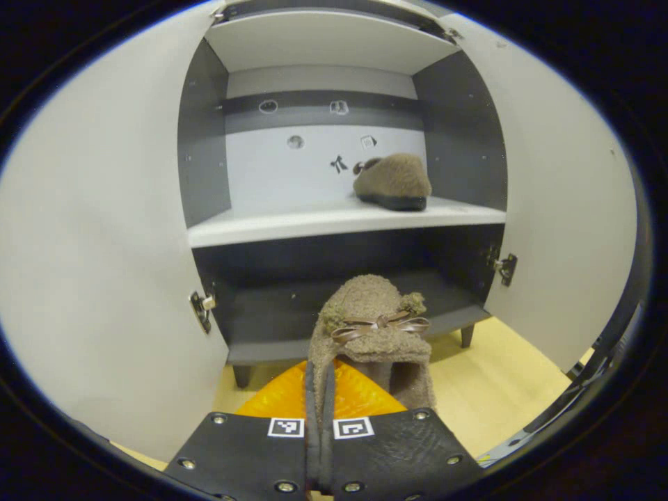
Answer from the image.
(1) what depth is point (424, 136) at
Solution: approximately 46.2 centimetres
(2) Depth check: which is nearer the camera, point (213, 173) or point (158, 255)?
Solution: point (158, 255)
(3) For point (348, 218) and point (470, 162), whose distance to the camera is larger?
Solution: point (470, 162)
